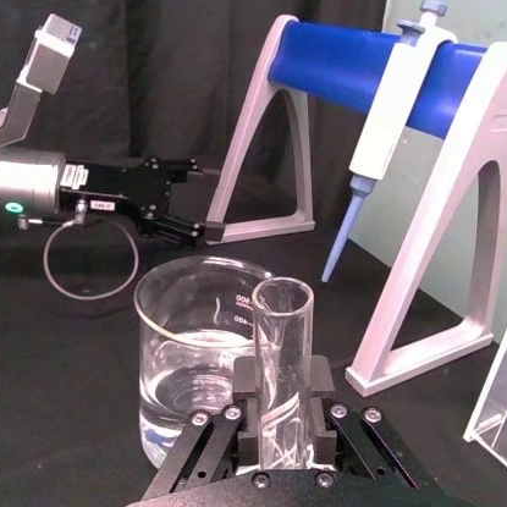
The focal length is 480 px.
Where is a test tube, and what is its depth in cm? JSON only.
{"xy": [282, 299], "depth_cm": 13.3}
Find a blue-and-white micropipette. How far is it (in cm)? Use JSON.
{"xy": [414, 49], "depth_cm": 35.8}
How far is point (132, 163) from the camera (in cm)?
87.2
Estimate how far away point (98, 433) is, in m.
0.337
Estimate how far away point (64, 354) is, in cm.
40.3
